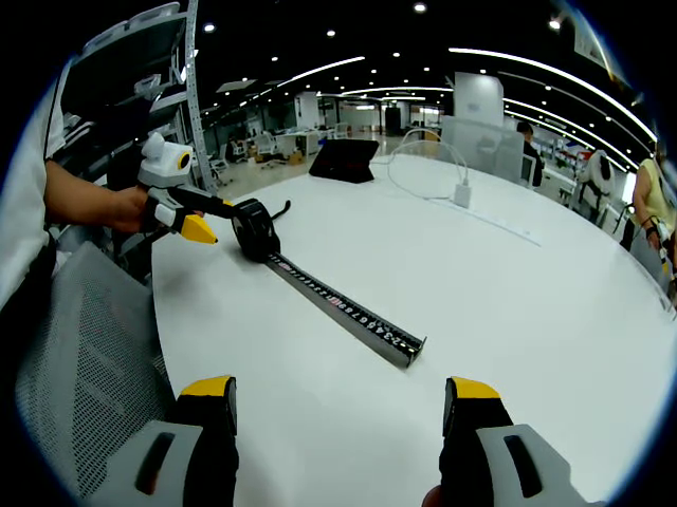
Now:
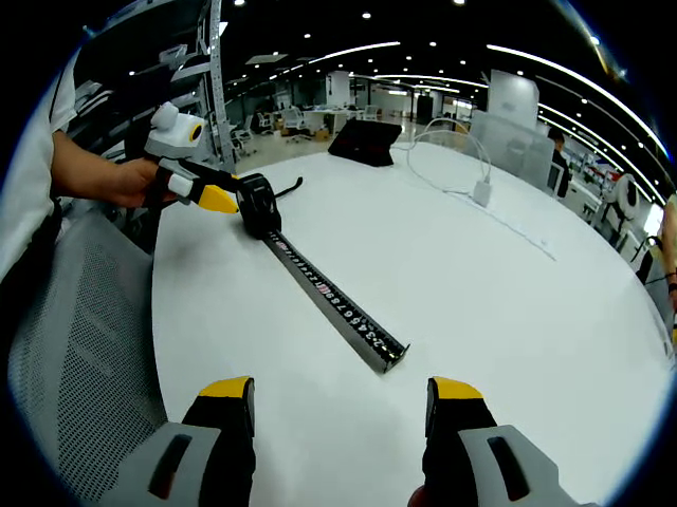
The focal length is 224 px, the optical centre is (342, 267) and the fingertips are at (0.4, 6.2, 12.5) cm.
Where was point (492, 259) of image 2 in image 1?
[482, 254]
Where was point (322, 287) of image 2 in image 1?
[333, 300]
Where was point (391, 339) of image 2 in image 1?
[408, 336]
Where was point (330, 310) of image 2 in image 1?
[345, 319]
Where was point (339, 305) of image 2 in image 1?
[353, 314]
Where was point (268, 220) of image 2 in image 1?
[267, 243]
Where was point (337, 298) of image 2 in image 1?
[350, 307]
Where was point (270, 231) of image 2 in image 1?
[270, 254]
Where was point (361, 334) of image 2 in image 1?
[379, 336]
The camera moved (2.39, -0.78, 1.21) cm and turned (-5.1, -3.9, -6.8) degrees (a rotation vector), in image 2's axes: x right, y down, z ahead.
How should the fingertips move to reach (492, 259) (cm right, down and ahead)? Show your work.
Match in image 1: (482, 254)
Lens distortion: too large to triangulate
Depth ≈ 26.9 cm
Right of the camera ≈ 21.5 cm
Down from the camera ≈ -1.2 cm
From the fingertips = (right, down, depth) − fingertips = (21.5, -1.2, 26.9) − (0.4, 6.2, 12.5) = (21.1, -7.4, 14.4) cm
Between the fingers? no
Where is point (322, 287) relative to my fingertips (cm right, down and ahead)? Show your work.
Match in image 1: (333, 300)
Lens distortion: small
Corrected for the turn = (333, 300) rotated by (5.1, 3.9, 6.8) degrees = (346, 279)
Shift in x = 346 − 322 = 24 px
Pixels from centre = 346 − 342 = 4 px
Depth = (focal length × move right − pixels from centre × move ahead) / shift = (224 × 2.39 − 4 × 1.21) / 24 = (535.36 − 4.84) / 24 = 530.52 / 24 = 22.1 cm
Right of the camera = (x − centre x) × depth / focal length = (322 − 342) × 22.1 / 224 = -2.0 cm
Down from the camera = (y − centre y) × depth / focal length = (287 − 267) × 22.1 / 224 = 2.0 cm
From the fingertips = (right, down, depth) − fingertips = (-2.0, 2.0, 22.1) − (0.4, 6.2, 12.5) = (-2.4, -4.2, 9.6) cm
Between the fingers? no
